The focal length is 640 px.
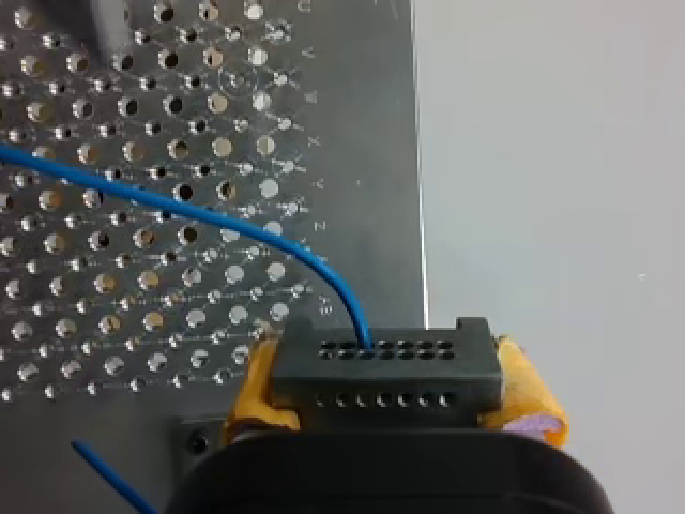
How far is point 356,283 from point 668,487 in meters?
0.207

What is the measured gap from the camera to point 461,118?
1.028 ft

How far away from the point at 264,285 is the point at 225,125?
0.255 feet

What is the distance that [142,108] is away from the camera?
11.96 inches

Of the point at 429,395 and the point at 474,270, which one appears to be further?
the point at 474,270

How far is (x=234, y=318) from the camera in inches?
12.45

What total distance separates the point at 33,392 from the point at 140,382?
0.050 meters

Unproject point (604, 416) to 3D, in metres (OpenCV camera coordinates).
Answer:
(0.140, 0.085, 0.336)

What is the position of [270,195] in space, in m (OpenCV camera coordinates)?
(-0.034, -0.029, 0.310)

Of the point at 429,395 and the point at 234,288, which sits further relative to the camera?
the point at 234,288

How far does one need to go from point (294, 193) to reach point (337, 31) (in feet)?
0.255

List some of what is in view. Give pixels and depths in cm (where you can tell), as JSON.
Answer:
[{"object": "black connector", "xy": [386, 371], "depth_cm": 11.2}, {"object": "blue cable", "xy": [165, 202]}]

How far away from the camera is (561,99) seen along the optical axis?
0.314 m

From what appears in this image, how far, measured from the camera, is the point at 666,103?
0.317 metres

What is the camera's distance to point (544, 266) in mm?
324

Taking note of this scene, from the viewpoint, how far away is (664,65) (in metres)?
0.315

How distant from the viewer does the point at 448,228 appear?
32.0 centimetres
